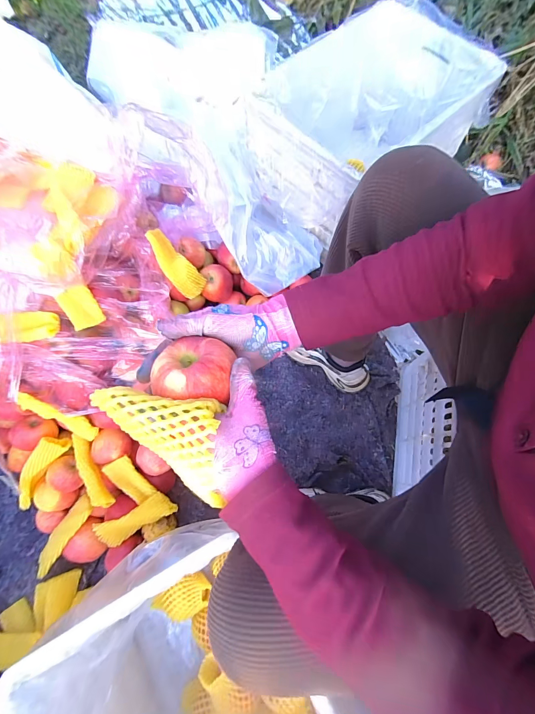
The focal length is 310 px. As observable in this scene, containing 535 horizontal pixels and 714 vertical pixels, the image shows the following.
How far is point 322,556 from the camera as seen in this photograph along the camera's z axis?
21.6cm

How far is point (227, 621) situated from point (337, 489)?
46.8cm

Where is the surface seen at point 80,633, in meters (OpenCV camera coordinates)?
(-0.230, 0.347, 0.377)

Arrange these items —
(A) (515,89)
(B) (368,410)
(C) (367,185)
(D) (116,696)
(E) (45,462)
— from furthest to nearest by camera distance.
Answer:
1. (A) (515,89)
2. (B) (368,410)
3. (E) (45,462)
4. (D) (116,696)
5. (C) (367,185)

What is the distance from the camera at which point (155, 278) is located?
669mm

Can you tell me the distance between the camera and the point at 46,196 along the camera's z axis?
64.2 centimetres

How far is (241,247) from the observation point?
73.4 cm

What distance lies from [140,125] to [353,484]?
31.50 inches

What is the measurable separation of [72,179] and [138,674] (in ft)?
2.816

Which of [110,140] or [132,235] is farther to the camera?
[132,235]

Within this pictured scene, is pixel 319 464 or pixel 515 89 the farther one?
pixel 515 89

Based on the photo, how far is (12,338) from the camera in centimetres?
53.8

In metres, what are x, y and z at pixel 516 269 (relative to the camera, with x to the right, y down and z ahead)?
(0.200, -0.067, 0.245)

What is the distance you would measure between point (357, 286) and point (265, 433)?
0.543 ft

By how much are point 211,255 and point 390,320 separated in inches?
22.87

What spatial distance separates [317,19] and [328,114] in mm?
635

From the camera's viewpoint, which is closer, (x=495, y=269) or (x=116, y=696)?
(x=495, y=269)

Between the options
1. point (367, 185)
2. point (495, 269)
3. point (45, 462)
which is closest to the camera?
point (495, 269)

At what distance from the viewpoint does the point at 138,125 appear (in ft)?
1.887

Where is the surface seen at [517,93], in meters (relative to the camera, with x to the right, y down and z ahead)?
(0.663, -0.682, 0.843)

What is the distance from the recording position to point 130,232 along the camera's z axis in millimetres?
641

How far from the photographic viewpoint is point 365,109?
0.890 meters

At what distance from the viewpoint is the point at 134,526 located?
596 millimetres
